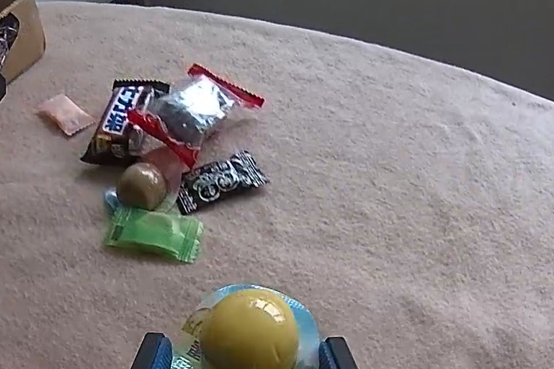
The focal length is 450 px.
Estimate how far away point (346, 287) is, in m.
0.202
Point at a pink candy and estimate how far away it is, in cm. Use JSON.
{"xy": [65, 113], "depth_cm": 28.7}
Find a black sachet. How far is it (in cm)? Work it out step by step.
Pixel: (223, 181)
Opposite edges: (176, 197), (258, 166)
Apparent span = √((258 - 176)² + (197 - 166)²) = 88 px
Actual span ≈ 4.9 cm
Depth = focal length × actual span / apparent span = 450 × 4.9 / 88 = 25.1 cm
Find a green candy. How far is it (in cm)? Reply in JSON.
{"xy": [155, 236], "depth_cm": 21.4}
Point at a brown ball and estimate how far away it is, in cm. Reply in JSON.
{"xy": [143, 185], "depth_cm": 22.6}
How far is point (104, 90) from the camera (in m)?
0.308
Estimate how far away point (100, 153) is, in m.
0.241
